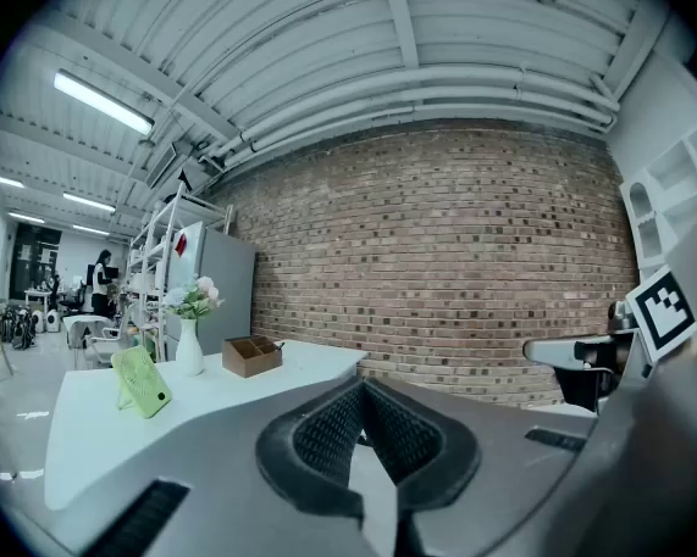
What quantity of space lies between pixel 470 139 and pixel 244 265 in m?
2.057

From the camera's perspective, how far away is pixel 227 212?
1.806 m

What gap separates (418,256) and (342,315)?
641 millimetres

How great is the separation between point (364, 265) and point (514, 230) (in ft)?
3.336

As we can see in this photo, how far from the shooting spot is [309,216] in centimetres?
147.2

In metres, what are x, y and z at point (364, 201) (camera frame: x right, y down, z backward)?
(0.113, -0.567, -1.302)

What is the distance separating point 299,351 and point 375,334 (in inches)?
19.24

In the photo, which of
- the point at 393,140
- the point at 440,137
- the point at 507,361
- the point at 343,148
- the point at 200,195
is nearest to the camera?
the point at 507,361

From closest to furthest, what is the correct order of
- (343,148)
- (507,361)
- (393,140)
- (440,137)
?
(507,361), (440,137), (393,140), (343,148)

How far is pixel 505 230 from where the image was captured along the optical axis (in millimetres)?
921

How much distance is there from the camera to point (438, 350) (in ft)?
3.298

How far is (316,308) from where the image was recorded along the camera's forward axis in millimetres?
1346

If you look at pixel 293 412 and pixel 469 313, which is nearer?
pixel 293 412

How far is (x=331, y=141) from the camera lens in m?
1.506

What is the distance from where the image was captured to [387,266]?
1185 mm

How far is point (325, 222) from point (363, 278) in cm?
54.5

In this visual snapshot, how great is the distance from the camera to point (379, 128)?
1.339m

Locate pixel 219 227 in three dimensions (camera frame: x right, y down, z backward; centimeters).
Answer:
(-149.1, -59.6, -187.8)

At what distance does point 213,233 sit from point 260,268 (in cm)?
53.0

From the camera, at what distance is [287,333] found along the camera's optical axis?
1.422 metres

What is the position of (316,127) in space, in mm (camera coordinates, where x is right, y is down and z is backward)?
(-296, -1348, -1387)

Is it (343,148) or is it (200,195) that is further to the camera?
(200,195)
